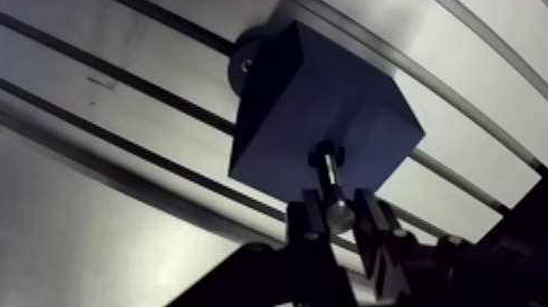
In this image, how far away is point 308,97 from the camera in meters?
0.20

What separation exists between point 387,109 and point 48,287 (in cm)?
36.5

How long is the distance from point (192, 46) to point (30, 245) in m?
0.24

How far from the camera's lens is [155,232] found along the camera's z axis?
32.2 centimetres

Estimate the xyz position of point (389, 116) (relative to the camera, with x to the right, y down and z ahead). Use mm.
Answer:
(56, -18, 201)

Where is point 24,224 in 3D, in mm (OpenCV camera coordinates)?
(-218, 61, 321)

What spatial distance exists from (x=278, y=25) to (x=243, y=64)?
32mm

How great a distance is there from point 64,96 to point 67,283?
0.20m

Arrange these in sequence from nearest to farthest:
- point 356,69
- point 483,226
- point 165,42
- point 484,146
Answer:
point 356,69 → point 165,42 → point 484,146 → point 483,226

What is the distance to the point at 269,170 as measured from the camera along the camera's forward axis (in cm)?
21.8

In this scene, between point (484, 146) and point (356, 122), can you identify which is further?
point (484, 146)

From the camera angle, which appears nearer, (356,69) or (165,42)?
(356,69)

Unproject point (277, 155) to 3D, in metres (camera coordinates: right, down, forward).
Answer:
(0.002, 0.001, 0.212)

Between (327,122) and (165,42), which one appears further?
(165,42)

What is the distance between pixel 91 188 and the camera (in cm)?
29.6

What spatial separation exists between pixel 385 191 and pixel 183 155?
15.2 centimetres

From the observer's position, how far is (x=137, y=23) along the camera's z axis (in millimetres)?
244

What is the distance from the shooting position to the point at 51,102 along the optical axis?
271 mm

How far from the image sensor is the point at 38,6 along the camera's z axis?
0.762ft

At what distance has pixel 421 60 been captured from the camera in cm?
25.6

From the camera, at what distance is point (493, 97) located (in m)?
0.27

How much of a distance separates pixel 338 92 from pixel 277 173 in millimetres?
54

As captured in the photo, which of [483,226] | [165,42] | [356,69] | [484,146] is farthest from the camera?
[483,226]
